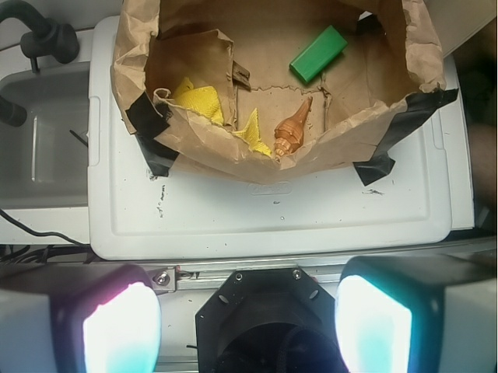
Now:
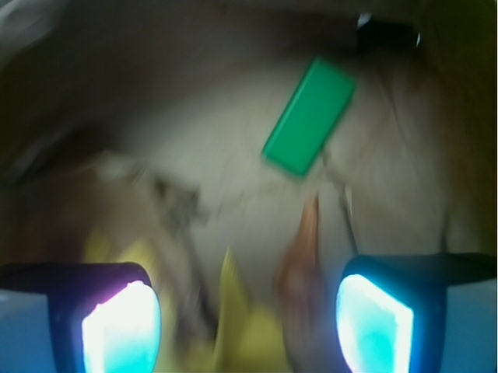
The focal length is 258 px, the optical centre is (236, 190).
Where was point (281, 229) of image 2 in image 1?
[287, 109]
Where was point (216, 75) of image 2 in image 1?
[277, 22]
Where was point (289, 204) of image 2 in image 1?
[295, 98]
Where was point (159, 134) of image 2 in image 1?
[237, 41]
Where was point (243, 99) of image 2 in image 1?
[287, 38]
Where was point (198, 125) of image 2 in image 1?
[259, 44]
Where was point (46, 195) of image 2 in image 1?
[168, 51]
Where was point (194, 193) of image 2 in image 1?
[246, 76]
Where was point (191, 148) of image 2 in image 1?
[252, 54]
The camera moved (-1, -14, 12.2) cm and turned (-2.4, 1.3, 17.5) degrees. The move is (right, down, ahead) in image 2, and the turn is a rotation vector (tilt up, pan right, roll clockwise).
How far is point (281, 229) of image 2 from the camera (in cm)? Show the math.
Match in image 1: (287, 109)
Lens distortion: small
Corrected for the turn = (287, 109) rotated by (2.4, -1.3, -17.5) degrees = (253, 86)
Shift in y = 86 − 229 = -143 px
Pixels from centre = 86 − 190 = -104 px
Depth = (focal length × move down − pixels from centre × move ahead) ÷ shift = (258 × (-14) − (-104) × 12.2) ÷ (-143) = (-3612 − (-1268.8)) ÷ (-143) = -2343.2 ÷ (-143) = 16.4 cm
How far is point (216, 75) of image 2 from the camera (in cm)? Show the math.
Match in image 1: (277, 22)
Lens distortion: too large to triangulate
Estimated depth ≈ 16.3 cm
